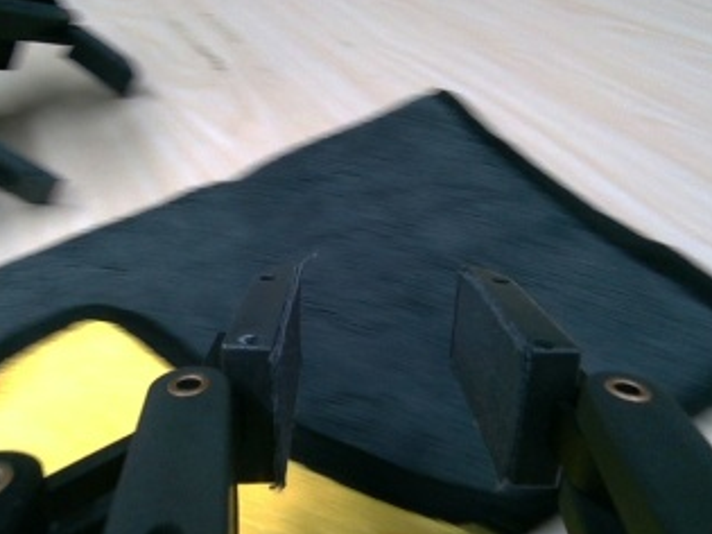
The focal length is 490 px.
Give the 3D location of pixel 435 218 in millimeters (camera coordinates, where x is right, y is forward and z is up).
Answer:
(34, 218, 21)

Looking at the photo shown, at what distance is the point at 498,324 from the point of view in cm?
8.2

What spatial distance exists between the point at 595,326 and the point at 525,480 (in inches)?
4.79

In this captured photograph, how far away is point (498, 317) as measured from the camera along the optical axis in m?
0.083

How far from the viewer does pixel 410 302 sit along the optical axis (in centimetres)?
19.2

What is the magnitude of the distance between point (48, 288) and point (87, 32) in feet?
0.548

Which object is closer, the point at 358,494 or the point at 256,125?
the point at 358,494

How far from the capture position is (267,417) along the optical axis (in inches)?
2.82

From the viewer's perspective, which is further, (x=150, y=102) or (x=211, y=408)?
(x=150, y=102)

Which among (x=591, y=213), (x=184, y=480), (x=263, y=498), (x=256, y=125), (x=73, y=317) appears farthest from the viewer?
(x=256, y=125)

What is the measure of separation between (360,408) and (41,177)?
18.3cm

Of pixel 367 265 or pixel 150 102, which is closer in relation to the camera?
pixel 367 265

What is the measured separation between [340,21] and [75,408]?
0.298 m

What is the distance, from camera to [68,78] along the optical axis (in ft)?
1.039

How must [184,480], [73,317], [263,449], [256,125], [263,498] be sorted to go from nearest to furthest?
1. [184,480]
2. [263,449]
3. [263,498]
4. [73,317]
5. [256,125]

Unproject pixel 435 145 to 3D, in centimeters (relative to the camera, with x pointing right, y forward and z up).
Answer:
(3.9, 24.4, 5.9)

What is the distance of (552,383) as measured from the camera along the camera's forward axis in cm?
7.2

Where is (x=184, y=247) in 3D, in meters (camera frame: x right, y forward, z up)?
(-0.074, 0.209, 0.008)

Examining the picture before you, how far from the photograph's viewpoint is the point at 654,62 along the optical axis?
0.973 ft

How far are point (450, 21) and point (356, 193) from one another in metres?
0.188

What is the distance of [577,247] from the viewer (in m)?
0.205

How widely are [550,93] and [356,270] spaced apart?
167 millimetres

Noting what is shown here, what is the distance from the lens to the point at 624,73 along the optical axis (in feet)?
0.956
